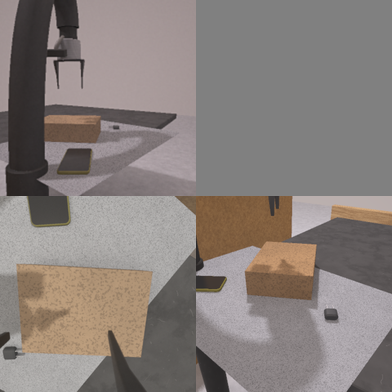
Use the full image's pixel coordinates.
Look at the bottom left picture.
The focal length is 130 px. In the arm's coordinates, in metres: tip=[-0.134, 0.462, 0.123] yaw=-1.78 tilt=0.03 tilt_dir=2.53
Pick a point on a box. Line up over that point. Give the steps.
Box: at (82, 309)
Where the gripper would land: (77, 300)
Offset right in the image ≈ 0.006 m
Offset up in the image ≈ -0.015 m
Image right, in the arm's axes = (cos(yaw), sin(yaw)) = (cos(-1.78), sin(-1.78)) = (-0.208, -0.978)
Image up, in the arm's axes = (-sin(yaw), cos(yaw)) = (0.978, -0.208)
Move = offset right × image right + offset up × image up = 0.006 × (-0.208, -0.978) + (-0.015) × (0.978, -0.208) = (-0.016, -0.003) m
New position = tip + move = (-0.134, 0.462) + (-0.016, -0.003) = (-0.150, 0.459) m
Length of the move = √((-0.016)² + (-0.003)²) = 0.016 m
Already lined up (within 0.02 m)? 0.016 < 0.02, so yes
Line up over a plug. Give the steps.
Plug: at (11, 353)
Where the gripper would land: (77, 300)
Offset right in the image ≈ -0.156 m
Offset up in the image ≈ -0.132 m
Image right, in the arm's axes = (cos(yaw), sin(yaw)) = (cos(-1.78), sin(-1.78)) = (-0.208, -0.978)
Image up, in the arm's axes = (-sin(yaw), cos(yaw)) = (0.978, -0.208)
Move = offset right × image right + offset up × image up = -0.156 × (-0.208, -0.978) + (-0.132) × (0.978, -0.208) = (-0.097, 0.180) m
New position = tip + move = (-0.134, 0.462) + (-0.097, 0.180) = (-0.231, 0.642) m
Length of the move = √((-0.097)² + 0.180²) = 0.204 m
Already lined up (within 0.02 m)? 0.204 ≥ 0.02, so no
